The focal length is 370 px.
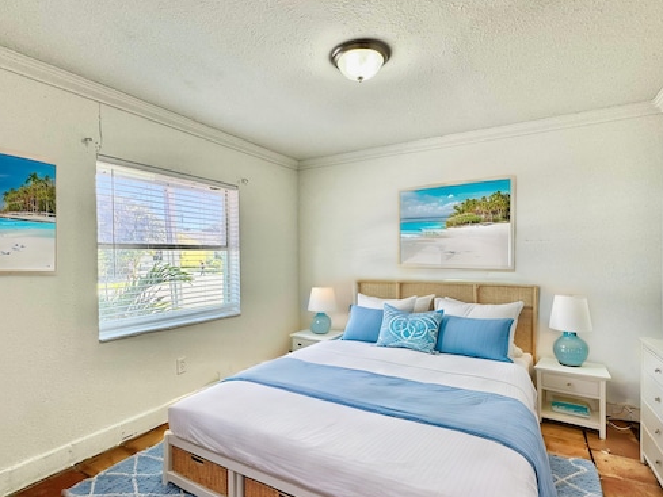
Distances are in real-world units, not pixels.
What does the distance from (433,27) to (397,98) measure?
2.66ft

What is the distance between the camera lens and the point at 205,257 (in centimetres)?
332

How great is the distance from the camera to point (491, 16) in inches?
73.4

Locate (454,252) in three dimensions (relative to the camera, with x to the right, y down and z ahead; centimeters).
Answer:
(114, 5, 351)

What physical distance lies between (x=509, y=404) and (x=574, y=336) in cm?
143

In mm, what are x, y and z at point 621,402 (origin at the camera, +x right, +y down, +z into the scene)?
(2264, 1216, 2909)

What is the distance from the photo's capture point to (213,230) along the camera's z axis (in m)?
3.41

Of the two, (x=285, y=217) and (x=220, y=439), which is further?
(x=285, y=217)

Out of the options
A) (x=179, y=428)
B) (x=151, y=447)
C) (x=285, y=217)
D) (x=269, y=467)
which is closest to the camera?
(x=269, y=467)

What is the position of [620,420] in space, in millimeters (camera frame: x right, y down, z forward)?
(2255, 1355, 2902)

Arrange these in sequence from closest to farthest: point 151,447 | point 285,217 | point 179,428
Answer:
1. point 179,428
2. point 151,447
3. point 285,217

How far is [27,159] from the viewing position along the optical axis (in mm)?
2138

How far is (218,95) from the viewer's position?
105 inches

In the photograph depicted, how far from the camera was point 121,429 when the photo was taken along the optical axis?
8.20 feet

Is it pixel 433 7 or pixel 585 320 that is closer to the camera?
pixel 433 7

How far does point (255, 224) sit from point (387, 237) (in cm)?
135

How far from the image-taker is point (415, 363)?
2.57m

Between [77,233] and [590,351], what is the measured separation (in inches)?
153

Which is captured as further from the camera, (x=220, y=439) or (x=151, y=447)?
(x=151, y=447)

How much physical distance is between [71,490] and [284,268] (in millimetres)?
2639

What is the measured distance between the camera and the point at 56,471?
84.4 inches

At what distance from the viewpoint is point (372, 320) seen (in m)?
3.24

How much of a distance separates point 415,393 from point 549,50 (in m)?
2.03
